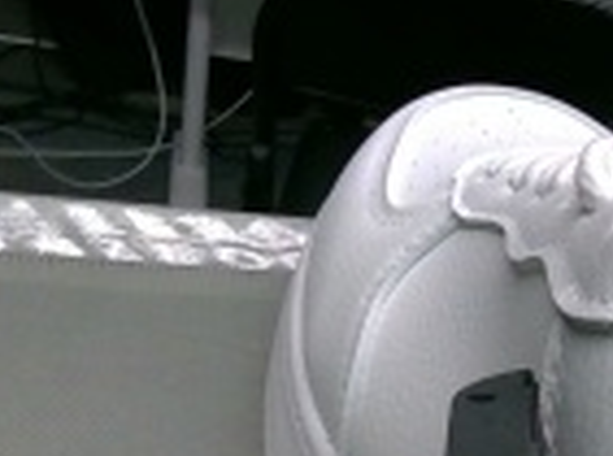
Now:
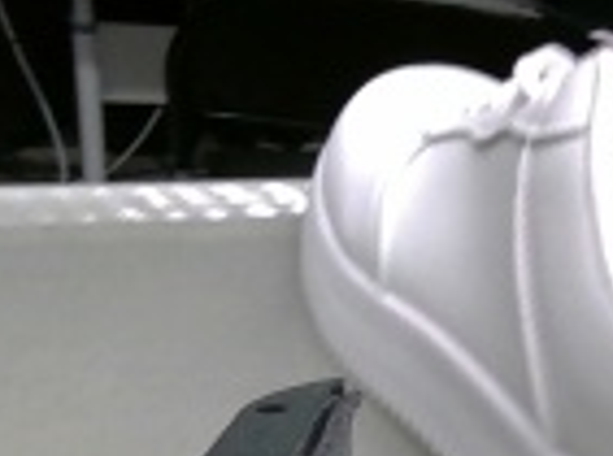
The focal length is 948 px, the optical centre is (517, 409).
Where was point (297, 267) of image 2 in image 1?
[266, 362]
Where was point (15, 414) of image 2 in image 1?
out of view
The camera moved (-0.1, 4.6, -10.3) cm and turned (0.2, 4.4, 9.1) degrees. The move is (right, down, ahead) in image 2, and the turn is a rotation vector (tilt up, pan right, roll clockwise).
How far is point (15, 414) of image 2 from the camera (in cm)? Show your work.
In image 1: out of view, so can't triangulate
Depth by eye: about 23.1 cm
